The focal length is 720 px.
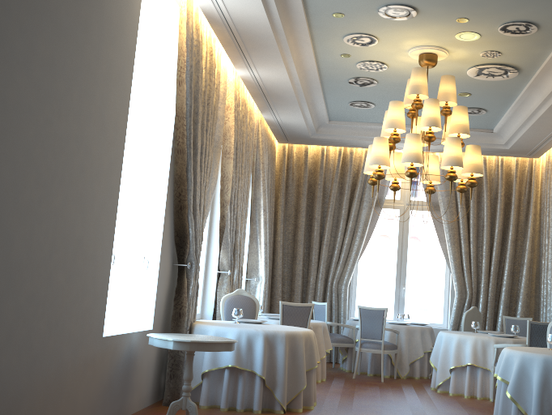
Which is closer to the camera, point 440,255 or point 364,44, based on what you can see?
point 364,44

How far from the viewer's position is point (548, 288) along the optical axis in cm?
1225

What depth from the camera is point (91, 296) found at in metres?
5.67

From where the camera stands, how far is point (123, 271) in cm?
742

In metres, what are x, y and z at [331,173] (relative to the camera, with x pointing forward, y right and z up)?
(13.93, 1.08, 0.67)

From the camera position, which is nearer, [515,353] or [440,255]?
[515,353]

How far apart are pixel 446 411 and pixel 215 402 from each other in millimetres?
2761

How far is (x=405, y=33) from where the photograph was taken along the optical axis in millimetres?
8278

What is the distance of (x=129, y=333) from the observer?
21.7 ft

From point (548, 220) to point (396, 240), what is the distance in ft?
25.5

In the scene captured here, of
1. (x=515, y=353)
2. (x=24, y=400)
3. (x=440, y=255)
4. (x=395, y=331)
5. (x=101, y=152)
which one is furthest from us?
(x=440, y=255)

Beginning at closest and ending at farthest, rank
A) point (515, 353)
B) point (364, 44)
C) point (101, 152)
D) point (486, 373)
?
point (101, 152)
point (515, 353)
point (364, 44)
point (486, 373)

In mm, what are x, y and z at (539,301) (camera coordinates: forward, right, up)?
(13041, 4854, -1739)

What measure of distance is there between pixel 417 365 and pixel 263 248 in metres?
3.20

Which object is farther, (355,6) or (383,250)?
(383,250)

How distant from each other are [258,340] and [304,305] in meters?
2.10

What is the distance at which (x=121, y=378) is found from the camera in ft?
21.3

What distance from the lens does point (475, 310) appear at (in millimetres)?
11571

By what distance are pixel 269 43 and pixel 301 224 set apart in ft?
19.1

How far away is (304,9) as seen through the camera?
25.7 ft

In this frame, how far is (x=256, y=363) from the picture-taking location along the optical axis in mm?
7456

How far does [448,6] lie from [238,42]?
2.46 metres

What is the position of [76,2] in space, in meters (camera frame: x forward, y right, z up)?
(4.99, -1.37, 1.42)
